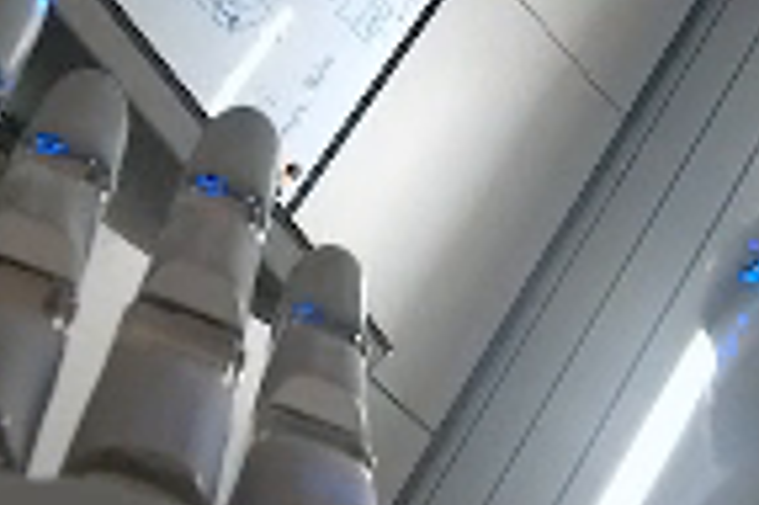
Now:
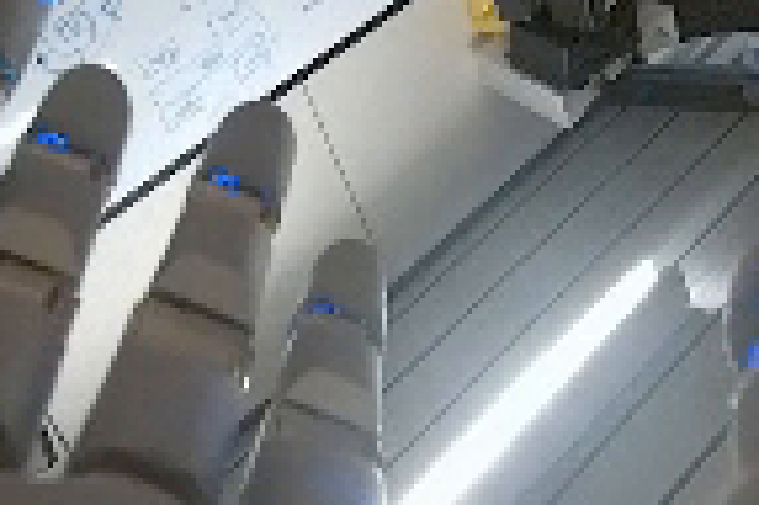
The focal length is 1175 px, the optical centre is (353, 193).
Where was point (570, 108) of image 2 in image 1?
out of view
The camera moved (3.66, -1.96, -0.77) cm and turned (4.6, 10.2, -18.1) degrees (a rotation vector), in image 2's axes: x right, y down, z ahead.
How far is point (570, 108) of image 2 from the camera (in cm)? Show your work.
Match in image 1: out of view, so can't triangulate
Depth by eye ~ 273.6 cm
